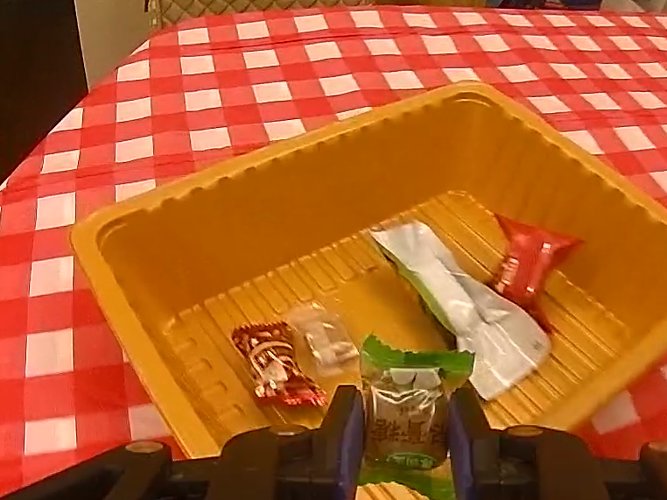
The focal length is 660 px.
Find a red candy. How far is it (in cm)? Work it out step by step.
Position in the image: (532, 263)
Edges: (515, 303), (538, 227)
Size in the image = √((538 − 515)² + (303 − 227)²) = 79 px
Actual size ≈ 4.4 cm
Depth = focal length × actual size / size in the image = 660 × 4.4 / 79 = 36.8 cm
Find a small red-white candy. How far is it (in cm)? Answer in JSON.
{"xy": [271, 365], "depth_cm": 30.1}
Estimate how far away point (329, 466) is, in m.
0.101
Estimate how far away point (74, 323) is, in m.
0.323
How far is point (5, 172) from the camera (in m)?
1.471
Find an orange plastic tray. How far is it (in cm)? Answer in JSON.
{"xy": [217, 206], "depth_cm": 32.9}
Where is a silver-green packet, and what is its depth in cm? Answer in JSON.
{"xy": [471, 293], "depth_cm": 33.9}
